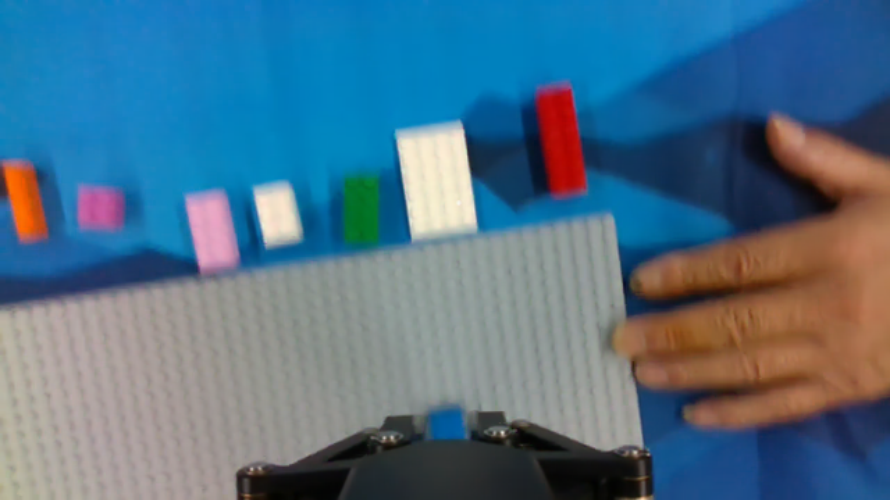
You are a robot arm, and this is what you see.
**Would pushing the red block near x=554, y=99 to the right, as seen from the camera, move it toward the longer pink brick near x=209, y=209?**
no

**Starting from the middle of the photo, should the arm slide right or left to avoid the longer pink brick near x=209, y=209?**
right

**Does the grey baseplate near x=181, y=379 fall inside the left half of the frame?**
yes

**If the red block near x=554, y=99 were moved to the other side of the grey baseplate near x=181, y=379, which way would it travel in the picture, right or left?**
left

